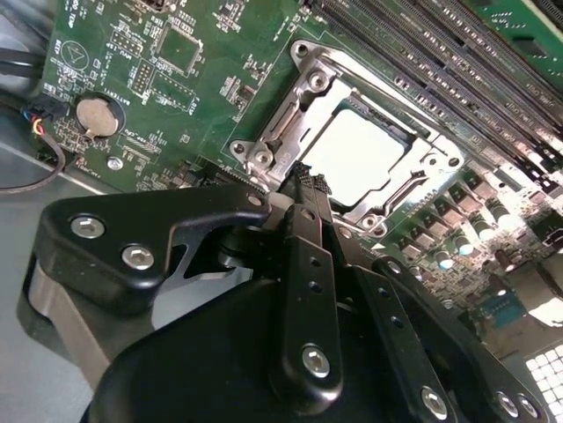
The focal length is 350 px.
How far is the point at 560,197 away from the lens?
7.28 inches

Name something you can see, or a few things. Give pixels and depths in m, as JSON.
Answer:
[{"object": "cpu cover", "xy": [295, 109], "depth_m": 0.159}]

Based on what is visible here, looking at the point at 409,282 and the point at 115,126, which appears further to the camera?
the point at 115,126

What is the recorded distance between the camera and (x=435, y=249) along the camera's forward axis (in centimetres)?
21.1

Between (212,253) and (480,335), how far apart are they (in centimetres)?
20.8

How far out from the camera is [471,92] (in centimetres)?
15.3

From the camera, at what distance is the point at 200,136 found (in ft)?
0.58

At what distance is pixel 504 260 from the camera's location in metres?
0.20

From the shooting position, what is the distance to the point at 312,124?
0.16m

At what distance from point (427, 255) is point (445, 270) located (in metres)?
0.02

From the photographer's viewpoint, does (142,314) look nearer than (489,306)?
Yes

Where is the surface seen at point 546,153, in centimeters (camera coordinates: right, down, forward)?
(12.8, -2.7, 16.5)

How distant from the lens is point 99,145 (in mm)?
183

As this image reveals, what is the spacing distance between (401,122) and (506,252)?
114mm

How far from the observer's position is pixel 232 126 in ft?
0.57

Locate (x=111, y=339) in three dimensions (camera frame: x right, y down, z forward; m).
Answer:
(-0.031, 0.024, 0.064)

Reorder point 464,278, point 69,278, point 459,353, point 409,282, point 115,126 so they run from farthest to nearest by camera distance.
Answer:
point 464,278, point 115,126, point 409,282, point 459,353, point 69,278
